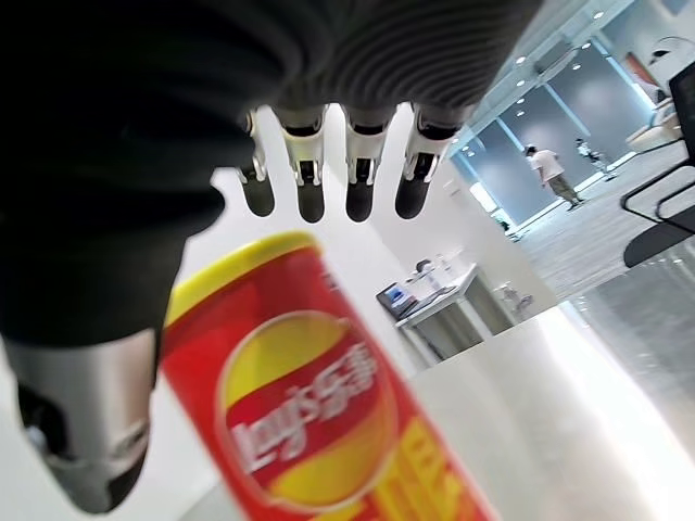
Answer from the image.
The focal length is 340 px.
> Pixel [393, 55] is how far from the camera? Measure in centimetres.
Close to 6.7 cm.
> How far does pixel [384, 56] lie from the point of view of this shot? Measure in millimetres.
67 mm, roughly.
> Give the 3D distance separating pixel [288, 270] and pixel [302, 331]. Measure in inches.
0.6 in or so.
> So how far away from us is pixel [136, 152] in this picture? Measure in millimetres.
Its depth is about 47 mm.
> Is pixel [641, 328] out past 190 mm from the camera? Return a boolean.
true
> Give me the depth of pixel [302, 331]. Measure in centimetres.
I'd estimate 8.5 cm.
